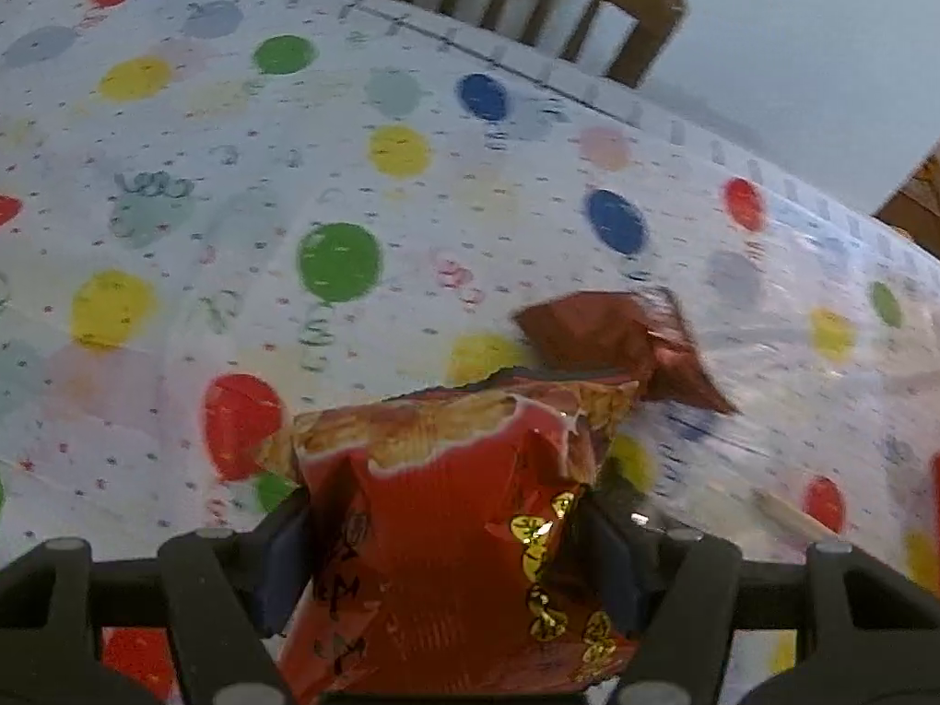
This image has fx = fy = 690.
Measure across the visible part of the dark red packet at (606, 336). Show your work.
Physical span ≈ 9.4 cm
Endpoints: (515, 320), (699, 354)
Span in pixels = √((699 - 515)² + (354 - 320)²) = 187 px
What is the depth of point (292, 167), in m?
0.369
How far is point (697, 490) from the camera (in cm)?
33.4
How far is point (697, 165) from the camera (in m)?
0.482
